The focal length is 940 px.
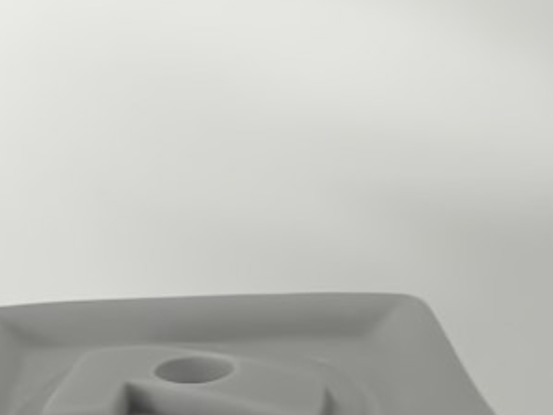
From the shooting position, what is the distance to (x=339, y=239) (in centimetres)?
21.9

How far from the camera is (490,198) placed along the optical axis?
8.64 inches

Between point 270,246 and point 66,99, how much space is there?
57mm

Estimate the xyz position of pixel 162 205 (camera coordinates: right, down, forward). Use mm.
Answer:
(-26, 0, 215)

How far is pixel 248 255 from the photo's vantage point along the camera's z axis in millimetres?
218

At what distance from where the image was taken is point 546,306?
225mm

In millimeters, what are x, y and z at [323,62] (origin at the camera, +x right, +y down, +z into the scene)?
(10, -32, 212)

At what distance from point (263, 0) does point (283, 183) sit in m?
0.040

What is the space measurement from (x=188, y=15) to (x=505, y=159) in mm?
77

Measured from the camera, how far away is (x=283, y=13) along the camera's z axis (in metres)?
0.209

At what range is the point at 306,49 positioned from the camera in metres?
0.211

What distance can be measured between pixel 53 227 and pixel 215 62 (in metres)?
0.053

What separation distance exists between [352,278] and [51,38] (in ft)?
0.284

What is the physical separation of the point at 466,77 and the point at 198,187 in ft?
0.209

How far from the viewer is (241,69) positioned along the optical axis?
0.211m

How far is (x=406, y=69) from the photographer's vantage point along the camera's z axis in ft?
0.699

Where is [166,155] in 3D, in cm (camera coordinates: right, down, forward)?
(-2.5, -1.2, 21.3)

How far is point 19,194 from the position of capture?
21.3 centimetres
